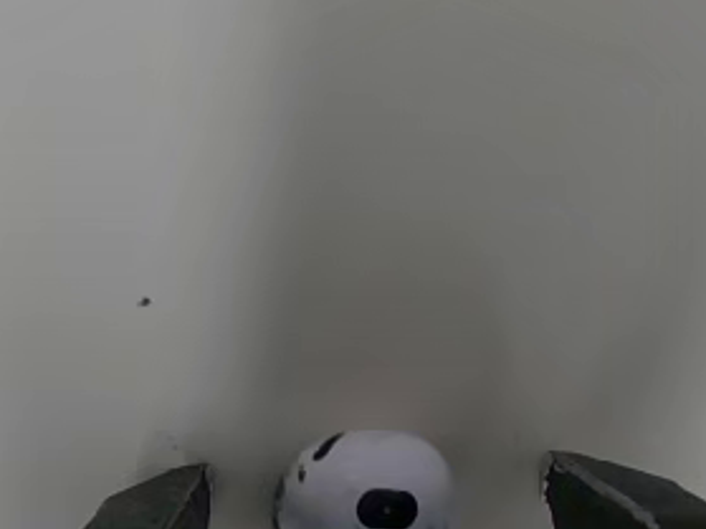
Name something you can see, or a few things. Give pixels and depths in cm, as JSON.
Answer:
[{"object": "earbud", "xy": [365, 512], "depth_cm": 9.6}]

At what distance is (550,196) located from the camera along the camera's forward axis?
0.314 feet

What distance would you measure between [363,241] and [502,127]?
1.6 cm

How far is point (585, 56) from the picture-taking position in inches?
3.64

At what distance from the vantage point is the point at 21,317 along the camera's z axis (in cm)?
9.3

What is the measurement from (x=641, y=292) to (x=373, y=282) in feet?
0.088

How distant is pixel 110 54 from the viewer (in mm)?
88

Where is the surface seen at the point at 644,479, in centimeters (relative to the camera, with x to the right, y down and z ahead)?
(2.7, 2.0, 9.1)

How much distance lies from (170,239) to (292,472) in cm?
2.6

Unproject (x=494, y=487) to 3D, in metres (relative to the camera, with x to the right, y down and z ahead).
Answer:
(0.015, 0.023, 0.102)

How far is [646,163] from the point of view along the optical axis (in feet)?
0.315

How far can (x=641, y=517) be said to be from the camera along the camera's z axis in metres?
0.078

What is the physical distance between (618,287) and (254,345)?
3.6 centimetres

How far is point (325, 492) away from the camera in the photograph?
0.096m

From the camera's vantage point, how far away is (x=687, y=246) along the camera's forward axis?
0.324ft
